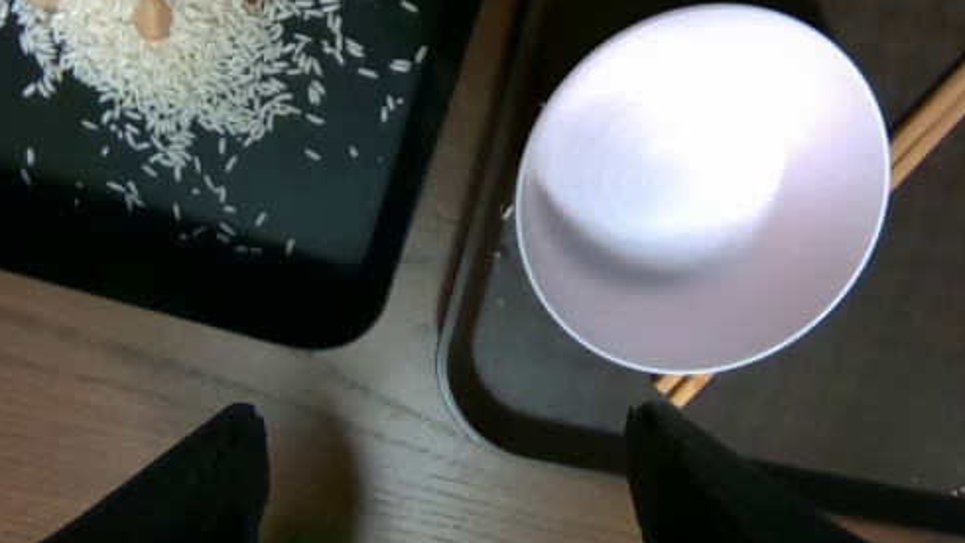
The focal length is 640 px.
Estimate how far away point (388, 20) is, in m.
0.227
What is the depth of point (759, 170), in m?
0.233
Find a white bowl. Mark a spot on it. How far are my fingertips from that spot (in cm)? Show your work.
Where the fingertips would meet: at (435, 435), depth ≈ 9.5 cm
White bowl: at (702, 185), depth ≈ 24.0 cm
Ahead = object depth - fingertip depth = 24.0 - 9.5 = 14.5 cm
Right of the fingertips ≈ 9.9 cm
Down from the fingertips ≈ -4.3 cm
Straight-line distance = sqrt(ahead^2 + right^2 + down^2) = sqrt(14.5^2 + 9.9^2 + (-4.3)^2) = 18.1 cm
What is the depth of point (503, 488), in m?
0.285
